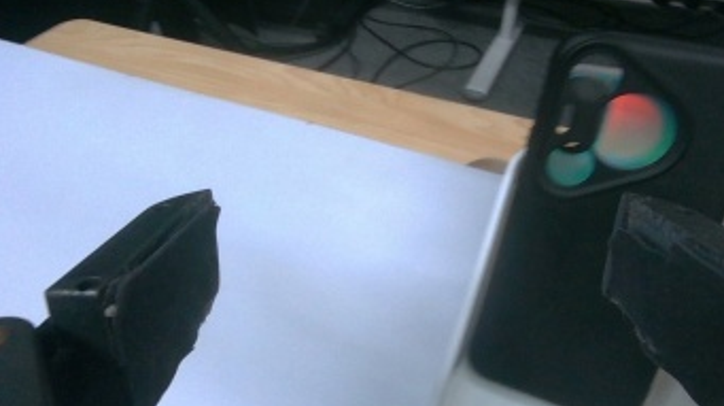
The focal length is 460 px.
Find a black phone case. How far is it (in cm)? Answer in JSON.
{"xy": [555, 345], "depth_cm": 20.8}
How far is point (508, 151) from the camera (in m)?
0.37
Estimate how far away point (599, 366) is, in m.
0.20
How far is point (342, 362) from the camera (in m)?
0.24
